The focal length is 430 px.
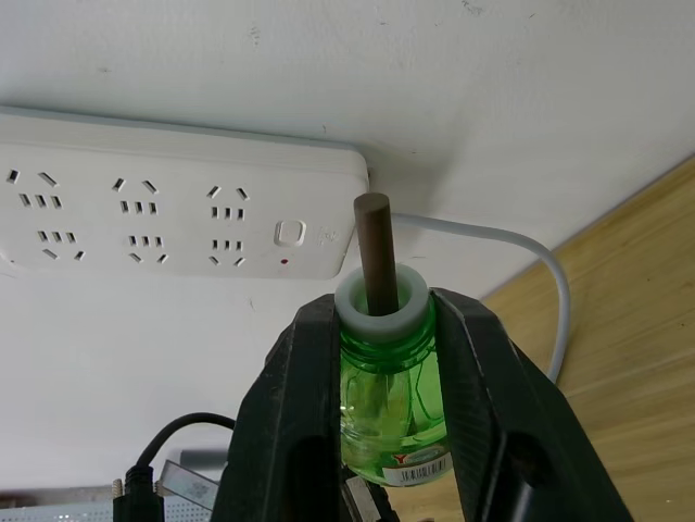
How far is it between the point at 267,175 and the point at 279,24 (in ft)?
0.218

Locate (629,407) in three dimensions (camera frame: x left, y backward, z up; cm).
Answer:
(-17.1, -24.8, -8.8)

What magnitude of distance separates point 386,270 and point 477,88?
15.0 centimetres

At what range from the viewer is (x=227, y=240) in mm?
234

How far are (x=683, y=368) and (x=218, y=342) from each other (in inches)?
14.52

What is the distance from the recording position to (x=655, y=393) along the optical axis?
237 mm

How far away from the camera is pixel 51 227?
0.208m

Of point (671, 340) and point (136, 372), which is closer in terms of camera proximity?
point (671, 340)

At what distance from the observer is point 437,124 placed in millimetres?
216

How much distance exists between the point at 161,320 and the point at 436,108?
0.295m

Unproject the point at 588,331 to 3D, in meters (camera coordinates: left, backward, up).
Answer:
(-0.164, -0.280, -0.047)

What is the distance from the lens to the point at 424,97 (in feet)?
0.661

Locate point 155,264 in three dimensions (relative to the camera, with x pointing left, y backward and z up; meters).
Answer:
(0.108, -0.239, -0.002)

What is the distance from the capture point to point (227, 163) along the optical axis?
0.196 m

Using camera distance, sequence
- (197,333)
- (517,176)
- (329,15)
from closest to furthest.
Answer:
(329,15) → (517,176) → (197,333)

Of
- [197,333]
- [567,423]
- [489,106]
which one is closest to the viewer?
[567,423]

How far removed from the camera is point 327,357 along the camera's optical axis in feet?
0.231

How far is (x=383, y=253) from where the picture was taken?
0.087 metres

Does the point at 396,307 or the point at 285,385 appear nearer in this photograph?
the point at 285,385

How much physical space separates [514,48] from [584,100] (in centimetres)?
6.0

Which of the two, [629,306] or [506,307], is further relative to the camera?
[506,307]

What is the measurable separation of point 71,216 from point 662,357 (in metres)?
0.328

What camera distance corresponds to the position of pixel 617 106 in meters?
0.222
